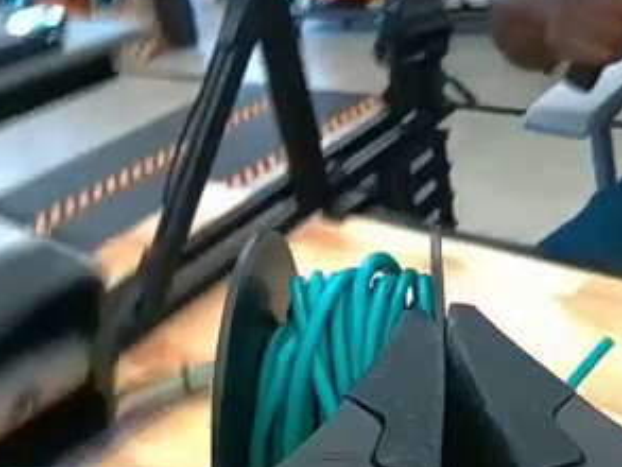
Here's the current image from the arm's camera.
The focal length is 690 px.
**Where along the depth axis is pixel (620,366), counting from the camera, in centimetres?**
about 45.9cm

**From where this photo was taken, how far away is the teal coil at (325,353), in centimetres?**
about 11.6cm

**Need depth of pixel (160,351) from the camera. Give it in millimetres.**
about 582mm

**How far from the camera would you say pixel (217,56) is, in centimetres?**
about 62.8cm

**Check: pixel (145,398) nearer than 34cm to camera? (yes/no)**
no

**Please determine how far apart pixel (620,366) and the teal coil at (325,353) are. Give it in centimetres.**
about 41.0cm

